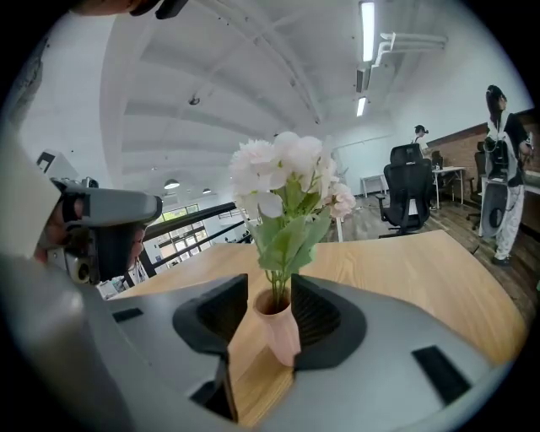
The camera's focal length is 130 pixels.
Point column 187, row 186 has a depth from the camera of 6.20 m.
Between point column 228, row 219 and point column 168, row 191, the more distant from the lens is point column 228, row 219.
From where the picture was taken, point column 375, row 124 is about 3.25 m away.
